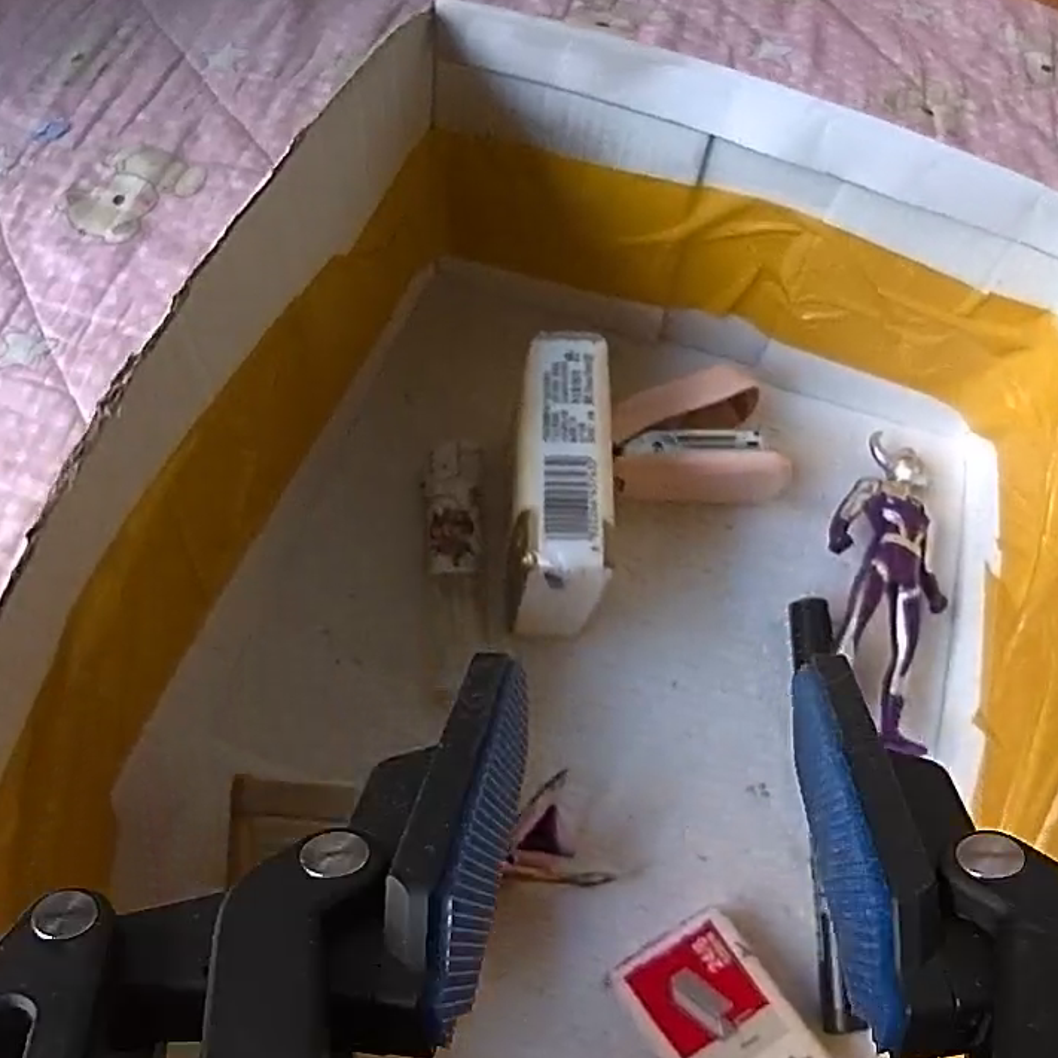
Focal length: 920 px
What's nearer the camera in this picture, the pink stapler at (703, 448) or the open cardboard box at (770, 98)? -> That's the open cardboard box.
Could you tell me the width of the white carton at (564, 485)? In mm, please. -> That'd be about 26 mm.
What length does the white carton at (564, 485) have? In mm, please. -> I make the white carton at (564, 485) about 87 mm.
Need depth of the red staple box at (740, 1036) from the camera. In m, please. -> Depth: 0.203 m.
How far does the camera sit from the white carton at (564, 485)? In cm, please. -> Close to 23.9 cm.
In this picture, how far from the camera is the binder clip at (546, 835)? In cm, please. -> Approximately 24.0 cm.
